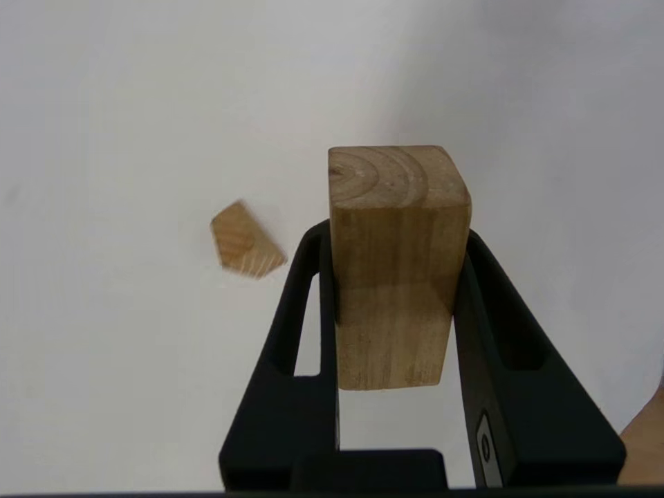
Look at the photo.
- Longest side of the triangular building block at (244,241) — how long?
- 4.8 centimeters.
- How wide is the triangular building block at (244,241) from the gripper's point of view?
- 3.3 centimeters.
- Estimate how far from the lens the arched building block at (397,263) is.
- 9.9 centimeters.
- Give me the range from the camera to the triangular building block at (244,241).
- 25.9 centimeters.
